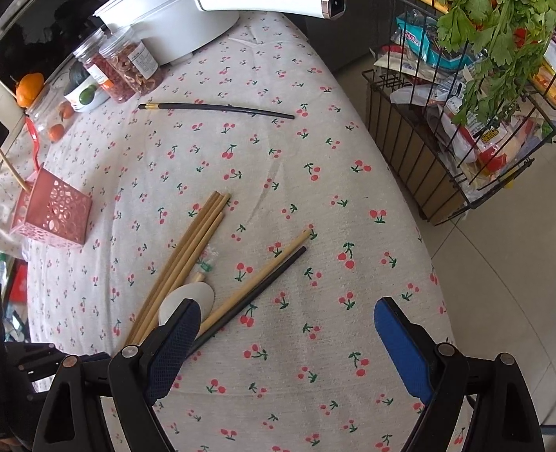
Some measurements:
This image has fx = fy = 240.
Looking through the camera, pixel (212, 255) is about 8 in away.
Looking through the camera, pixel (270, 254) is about 7 in away.
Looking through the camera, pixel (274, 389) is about 6 in away.
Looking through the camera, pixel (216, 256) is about 8 in away.
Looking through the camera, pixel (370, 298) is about 6 in away.
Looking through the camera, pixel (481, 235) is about 17 in away.
